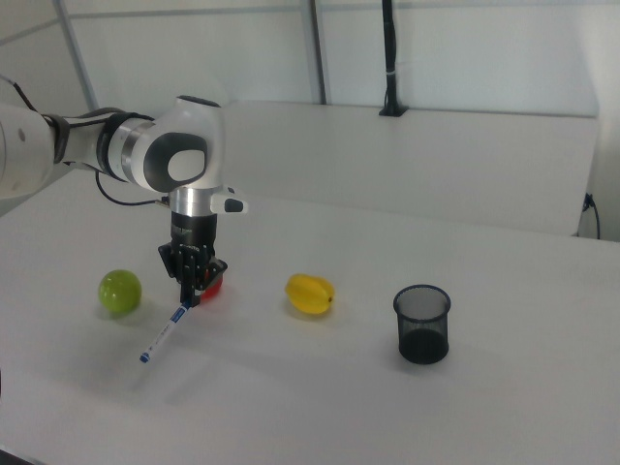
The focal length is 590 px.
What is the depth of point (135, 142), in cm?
82.6
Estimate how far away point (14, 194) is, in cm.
66.3
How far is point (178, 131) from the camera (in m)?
0.848
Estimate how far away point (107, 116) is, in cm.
87.5
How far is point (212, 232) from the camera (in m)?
0.979
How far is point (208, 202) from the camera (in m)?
0.939
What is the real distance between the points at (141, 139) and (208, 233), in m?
0.209
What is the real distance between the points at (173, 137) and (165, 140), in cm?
1.7
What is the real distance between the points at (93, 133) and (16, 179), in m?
0.233
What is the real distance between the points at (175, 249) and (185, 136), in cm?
23.5
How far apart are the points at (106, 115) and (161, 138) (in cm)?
11.9
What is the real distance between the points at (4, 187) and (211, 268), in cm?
39.6
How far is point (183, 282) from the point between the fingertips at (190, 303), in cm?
4.5
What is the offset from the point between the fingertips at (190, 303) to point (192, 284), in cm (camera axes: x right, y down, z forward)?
1.0, -3.7, -3.2
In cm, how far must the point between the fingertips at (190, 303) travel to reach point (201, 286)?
6.1
